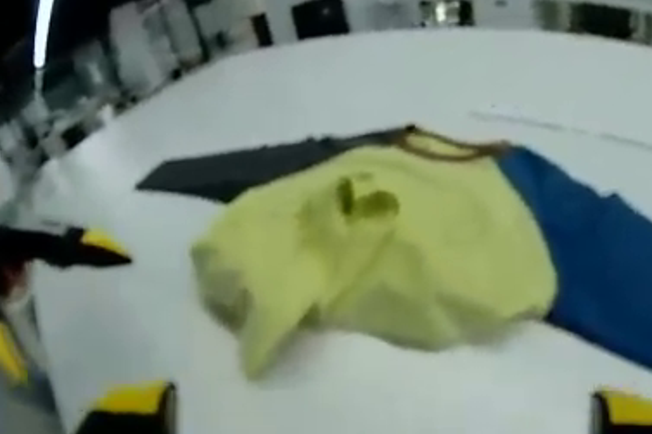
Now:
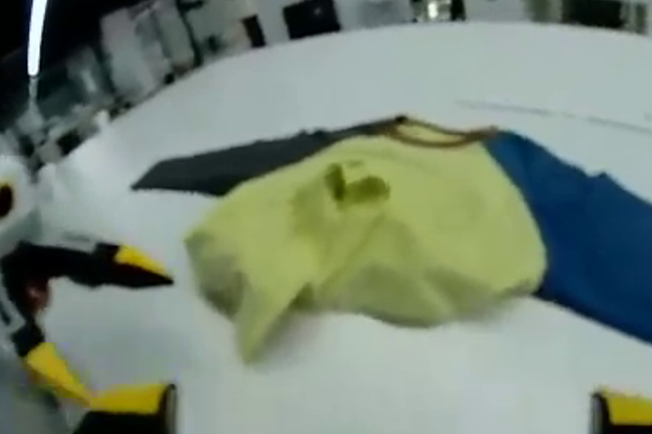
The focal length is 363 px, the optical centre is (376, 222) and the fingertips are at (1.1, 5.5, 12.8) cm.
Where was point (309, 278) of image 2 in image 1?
[316, 296]
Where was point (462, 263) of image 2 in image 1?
[472, 287]
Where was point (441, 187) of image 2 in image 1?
[452, 203]
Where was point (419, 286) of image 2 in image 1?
[428, 309]
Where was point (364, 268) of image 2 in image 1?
[372, 289]
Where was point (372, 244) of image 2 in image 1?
[382, 264]
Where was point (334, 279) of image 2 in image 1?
[342, 298]
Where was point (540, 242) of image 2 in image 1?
[551, 266]
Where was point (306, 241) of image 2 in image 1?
[314, 255]
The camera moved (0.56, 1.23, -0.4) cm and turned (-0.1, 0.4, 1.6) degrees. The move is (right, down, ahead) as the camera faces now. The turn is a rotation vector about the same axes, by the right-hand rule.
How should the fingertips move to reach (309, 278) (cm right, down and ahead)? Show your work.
In image 1: (316, 296)
Lens distortion: small
Without the rotation = (316, 296) rotated by (0.1, -0.4, -1.6) degrees = (315, 297)
Disparity in y = 297 - 278 = 19 px
Pixels from centre = 297 - 222 = 75 px
Depth = (focal length * move down - pixels from centre * move ahead) / disparity = (363 * 1.23 - 75 * (-0.4)) / 19 = (446.49 - (-30)) / 19 = 476.49 / 19 = 25.1 cm
Right of the camera = (x - centre x) * depth / focal length = (309 - 376) * 25.1 / 363 = -4.6 cm
Down from the camera = (y - centre y) * depth / focal length = (278 - 222) * 25.1 / 363 = 3.9 cm
From the fingertips = (right, down, depth) - fingertips = (-4.6, 3.9, 25.1) - (1.1, 5.5, 12.8) = (-5.7, -1.6, 12.3) cm
Between the fingers? no
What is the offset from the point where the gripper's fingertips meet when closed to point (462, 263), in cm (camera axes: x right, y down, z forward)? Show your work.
In image 1: (472, 287)
Lens distortion: small
Without the rotation = (472, 287) rotated by (0.1, -0.4, -1.6) degrees = (471, 284)
Disparity in y = 284 - 263 = 21 px
Pixels from centre = 284 - 222 = 62 px
Depth = (focal length * move down - pixels from centre * move ahead) / disparity = (363 * 1.23 - 62 * (-0.4)) / 21 = (446.49 - (-24.8)) / 21 = 471.29 / 21 = 22.4 cm
Right of the camera ≈ 5.5 cm
Down from the camera ≈ 2.6 cm
From the fingertips = (right, down, depth) - fingertips = (5.5, 2.6, 22.4) - (1.1, 5.5, 12.8) = (4.4, -2.9, 9.6) cm
Between the fingers? no
